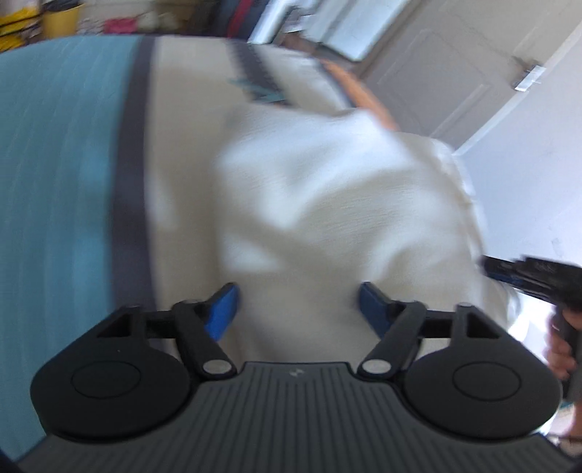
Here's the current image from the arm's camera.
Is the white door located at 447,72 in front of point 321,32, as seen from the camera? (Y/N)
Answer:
Y
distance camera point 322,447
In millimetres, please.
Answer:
The depth is 42 millimetres.
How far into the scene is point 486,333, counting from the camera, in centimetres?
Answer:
Roughly 7.1 centimetres.
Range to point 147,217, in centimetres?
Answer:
I'd estimate 17.0 centimetres.
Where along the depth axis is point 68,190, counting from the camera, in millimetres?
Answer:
I'd estimate 146 millimetres.
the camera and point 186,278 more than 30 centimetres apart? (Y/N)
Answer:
N
